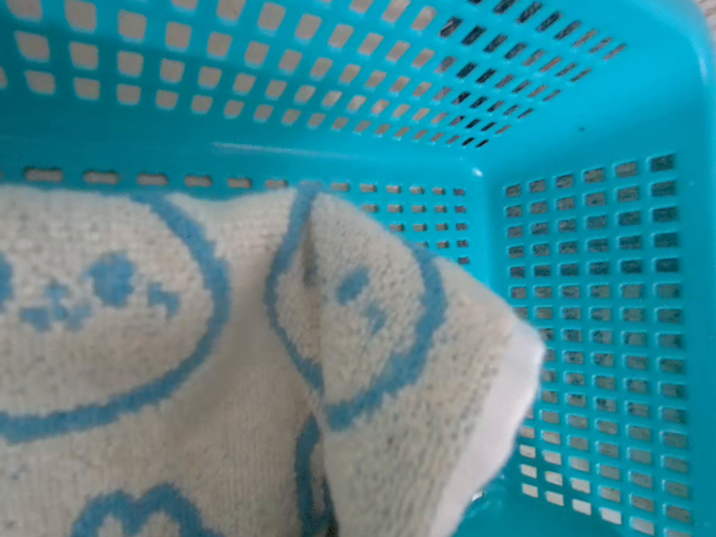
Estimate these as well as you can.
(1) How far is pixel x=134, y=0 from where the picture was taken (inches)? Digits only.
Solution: 3.9
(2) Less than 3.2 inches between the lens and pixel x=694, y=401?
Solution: Nope.
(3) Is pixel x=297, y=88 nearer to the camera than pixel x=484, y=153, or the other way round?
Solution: pixel x=297, y=88
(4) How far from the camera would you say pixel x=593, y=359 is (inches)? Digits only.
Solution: 7.8
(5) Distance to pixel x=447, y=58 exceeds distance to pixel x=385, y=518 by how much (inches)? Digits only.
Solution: 2.9
